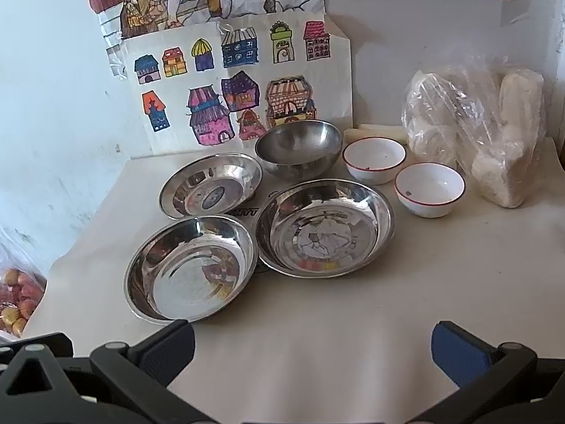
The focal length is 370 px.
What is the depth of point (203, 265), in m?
0.436
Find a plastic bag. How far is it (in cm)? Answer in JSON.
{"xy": [15, 285], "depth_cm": 97.4}
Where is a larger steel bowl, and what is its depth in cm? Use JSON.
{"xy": [296, 151], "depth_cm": 53.6}
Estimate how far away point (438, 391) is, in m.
0.289
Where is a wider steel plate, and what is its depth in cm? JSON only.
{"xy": [215, 183], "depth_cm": 55.7}
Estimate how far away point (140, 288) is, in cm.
40.0
